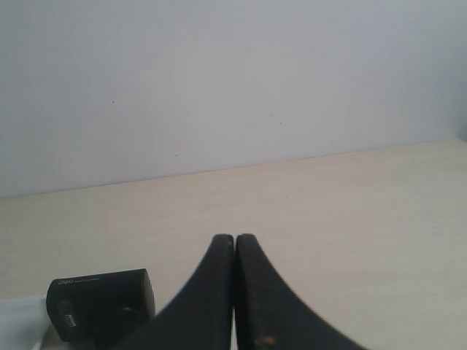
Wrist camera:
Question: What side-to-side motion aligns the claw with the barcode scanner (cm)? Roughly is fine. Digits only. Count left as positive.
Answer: 12

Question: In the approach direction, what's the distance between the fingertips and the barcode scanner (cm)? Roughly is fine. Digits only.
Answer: 18

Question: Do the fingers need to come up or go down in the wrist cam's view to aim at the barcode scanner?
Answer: down

